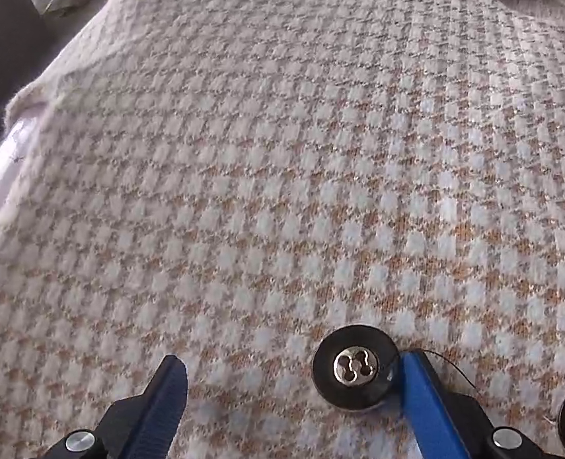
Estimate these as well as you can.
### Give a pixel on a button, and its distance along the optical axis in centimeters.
(x=352, y=367), 11.5 centimetres

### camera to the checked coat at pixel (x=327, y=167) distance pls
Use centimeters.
From the viewpoint of this photo, the checked coat at pixel (x=327, y=167) is 15.7 centimetres away.

